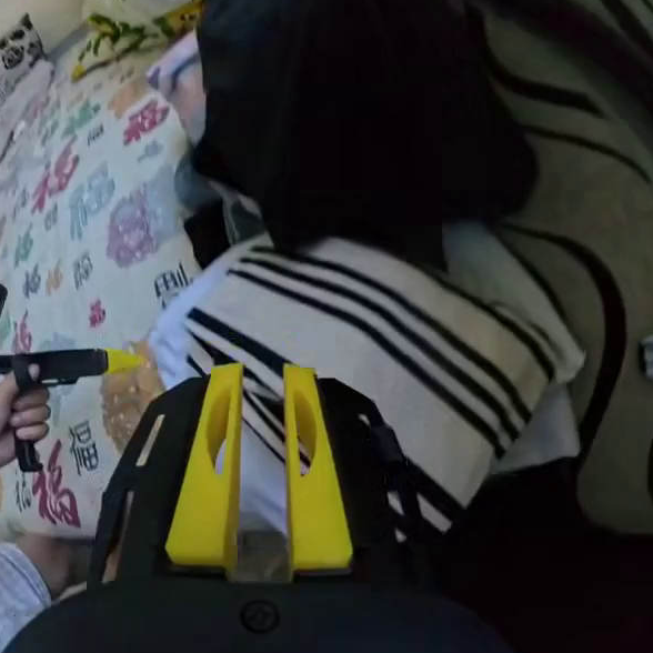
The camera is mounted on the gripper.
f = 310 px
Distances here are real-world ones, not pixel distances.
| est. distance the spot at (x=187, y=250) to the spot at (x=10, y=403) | 29 cm |
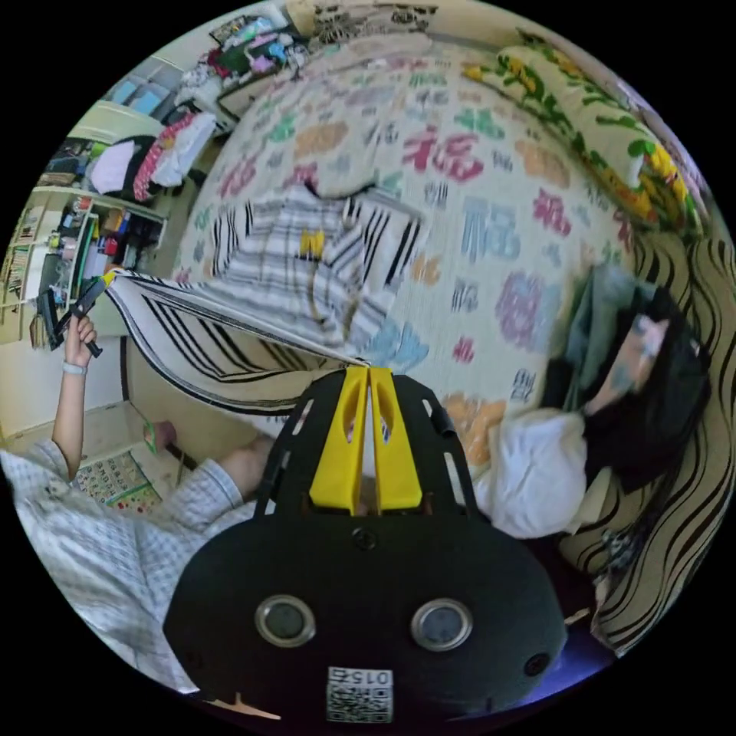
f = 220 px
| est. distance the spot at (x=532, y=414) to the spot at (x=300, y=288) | 63 cm |
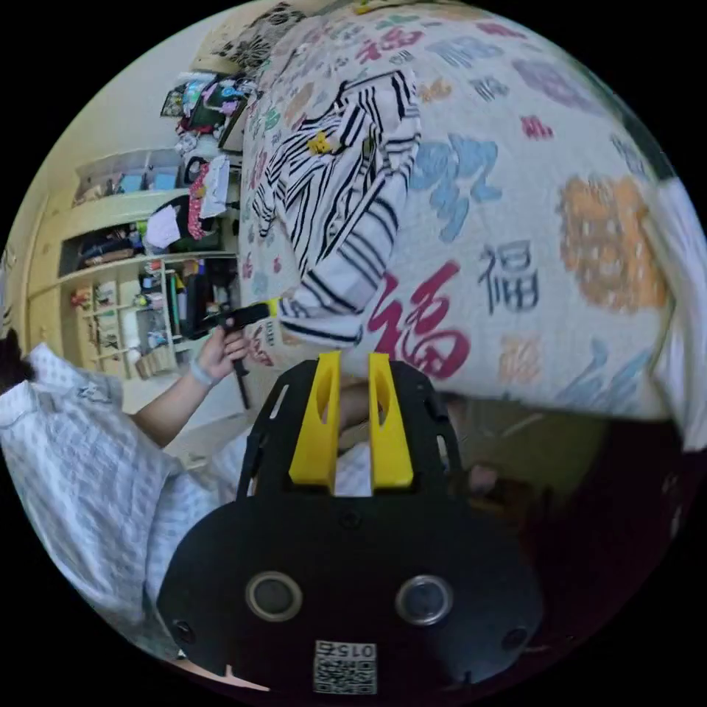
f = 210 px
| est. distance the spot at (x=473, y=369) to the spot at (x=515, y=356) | 6 cm |
